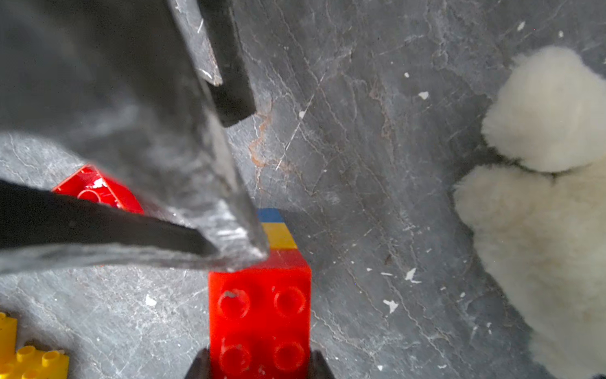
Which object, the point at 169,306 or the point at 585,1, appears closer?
the point at 169,306

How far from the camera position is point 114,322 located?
16.4 centimetres

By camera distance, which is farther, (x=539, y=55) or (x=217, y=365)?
(x=539, y=55)

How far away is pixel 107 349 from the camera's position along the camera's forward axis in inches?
6.51

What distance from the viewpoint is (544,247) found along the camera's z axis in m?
0.154

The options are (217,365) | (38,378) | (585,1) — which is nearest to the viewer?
(217,365)

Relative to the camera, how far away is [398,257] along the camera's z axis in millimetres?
195

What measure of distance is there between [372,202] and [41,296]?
226mm

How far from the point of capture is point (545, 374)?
0.743ft

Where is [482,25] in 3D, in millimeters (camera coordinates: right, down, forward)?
(106, -91, 189)

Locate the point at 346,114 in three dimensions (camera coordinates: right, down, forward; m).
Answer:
(0.025, -0.043, 0.179)

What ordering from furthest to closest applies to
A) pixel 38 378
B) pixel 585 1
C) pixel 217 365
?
1. pixel 585 1
2. pixel 38 378
3. pixel 217 365

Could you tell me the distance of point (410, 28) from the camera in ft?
0.593

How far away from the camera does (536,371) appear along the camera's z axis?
225 millimetres

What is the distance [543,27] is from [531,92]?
0.268 feet

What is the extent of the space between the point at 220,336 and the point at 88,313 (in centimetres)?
15.1

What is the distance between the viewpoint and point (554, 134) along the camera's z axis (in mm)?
142

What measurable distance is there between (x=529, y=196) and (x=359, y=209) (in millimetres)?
85

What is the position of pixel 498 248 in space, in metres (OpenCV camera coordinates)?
(0.107, 0.031, 0.167)

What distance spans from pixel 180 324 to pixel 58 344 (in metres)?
0.084

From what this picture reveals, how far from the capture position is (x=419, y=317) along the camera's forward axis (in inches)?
8.01

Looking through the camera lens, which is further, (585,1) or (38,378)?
(585,1)

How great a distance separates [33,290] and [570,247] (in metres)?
0.305
